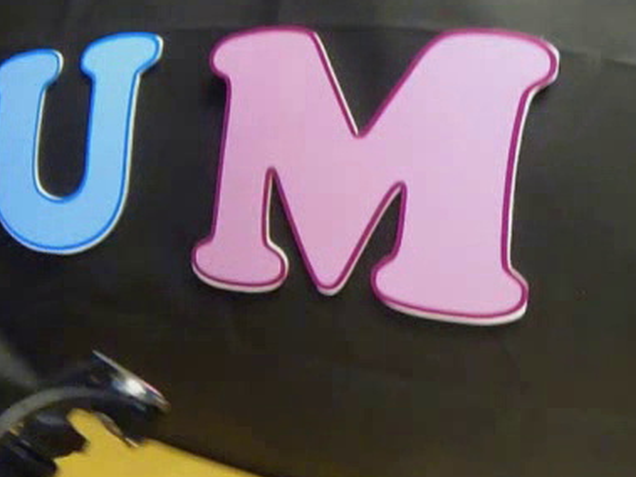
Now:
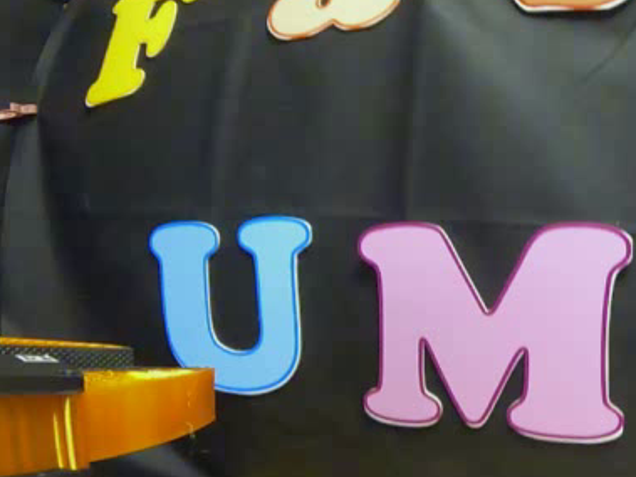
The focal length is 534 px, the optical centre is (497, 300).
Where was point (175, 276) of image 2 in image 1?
[9, 114]
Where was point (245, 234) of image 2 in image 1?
[90, 56]
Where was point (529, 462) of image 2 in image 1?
[400, 349]
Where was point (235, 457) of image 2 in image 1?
[50, 341]
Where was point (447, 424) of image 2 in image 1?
[293, 288]
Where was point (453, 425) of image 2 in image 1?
[301, 291]
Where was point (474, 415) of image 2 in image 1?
[328, 277]
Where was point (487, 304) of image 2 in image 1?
[359, 124]
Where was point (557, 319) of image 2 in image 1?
[449, 146]
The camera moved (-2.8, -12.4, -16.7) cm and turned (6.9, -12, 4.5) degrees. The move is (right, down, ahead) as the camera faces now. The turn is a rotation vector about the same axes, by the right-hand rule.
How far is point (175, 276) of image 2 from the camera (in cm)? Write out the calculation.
In image 1: (9, 114)
Lens distortion: too large to triangulate
Estimated depth ~ 80.0 cm
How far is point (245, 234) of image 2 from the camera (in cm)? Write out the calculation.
In image 1: (90, 56)
Lens distortion: too large to triangulate
Estimated depth ~ 76.2 cm
